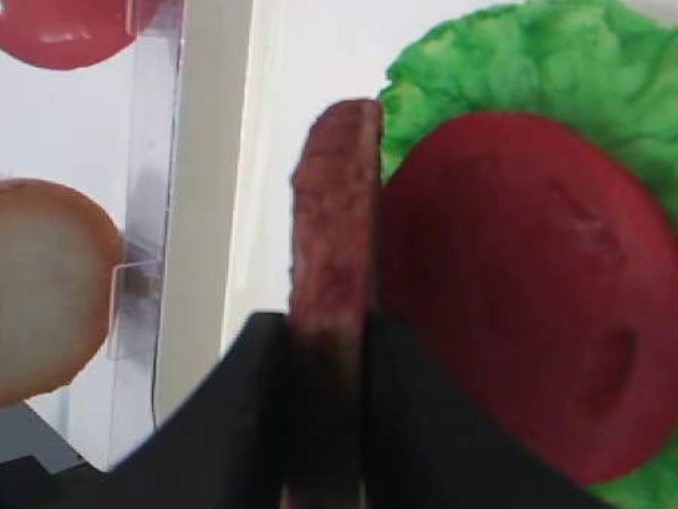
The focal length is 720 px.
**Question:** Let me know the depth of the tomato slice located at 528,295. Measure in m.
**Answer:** 0.158 m.

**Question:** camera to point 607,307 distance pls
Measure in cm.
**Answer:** 14.7 cm.

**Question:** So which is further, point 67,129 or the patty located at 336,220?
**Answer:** Point 67,129.

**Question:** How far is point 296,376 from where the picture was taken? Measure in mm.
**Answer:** 111 mm.

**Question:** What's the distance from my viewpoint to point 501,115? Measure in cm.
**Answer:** 16.0 cm.

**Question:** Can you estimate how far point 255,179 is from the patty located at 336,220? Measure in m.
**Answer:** 0.159 m.

